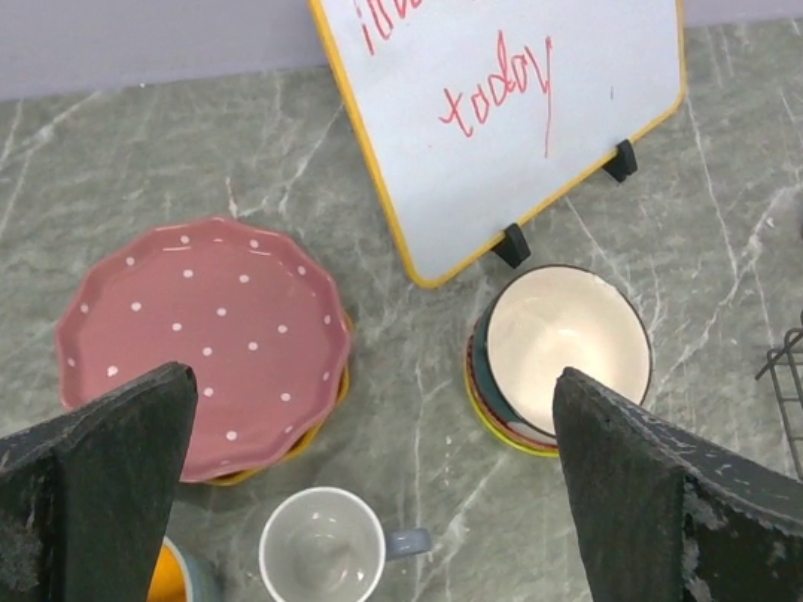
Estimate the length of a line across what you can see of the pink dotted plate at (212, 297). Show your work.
Actual size ≈ 19.7 cm
Edge pixels: (92, 268), (325, 416)
Size in the image = √((325 - 92)² + (416 - 268)²) = 276 px
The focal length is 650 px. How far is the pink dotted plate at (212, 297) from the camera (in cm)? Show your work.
Depth = focal length · actual size / size in the image = 650 · 19.7 / 276 = 46.4 cm
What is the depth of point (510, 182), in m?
0.516
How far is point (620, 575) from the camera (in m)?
0.103
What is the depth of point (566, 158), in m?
0.548
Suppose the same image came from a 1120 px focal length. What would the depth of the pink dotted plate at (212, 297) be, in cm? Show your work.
Depth = focal length · actual size / size in the image = 1120 · 19.7 / 276 = 79.9 cm
